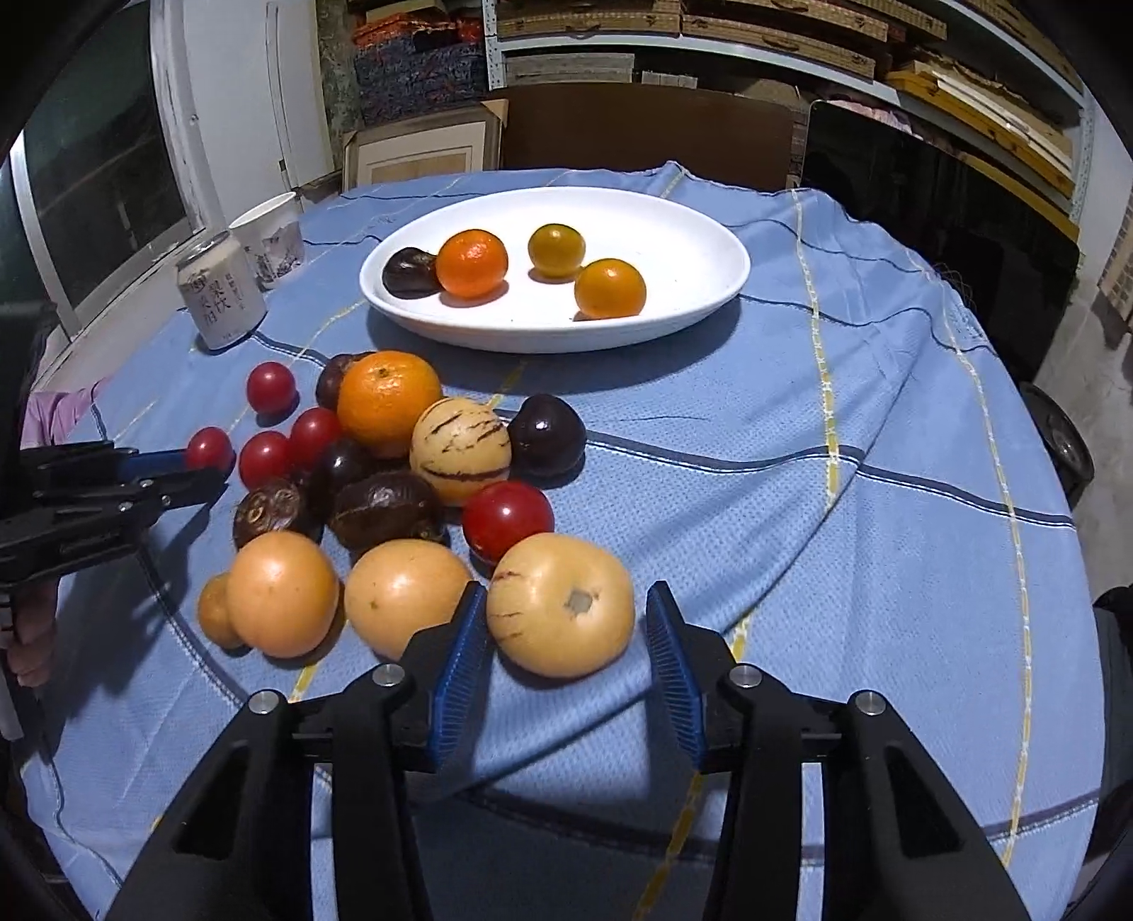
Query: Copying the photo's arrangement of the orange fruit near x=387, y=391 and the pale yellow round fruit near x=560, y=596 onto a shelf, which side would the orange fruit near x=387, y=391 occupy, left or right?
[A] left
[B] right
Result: [A]
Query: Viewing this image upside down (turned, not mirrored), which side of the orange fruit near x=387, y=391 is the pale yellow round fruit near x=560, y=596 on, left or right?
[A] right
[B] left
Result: [B]
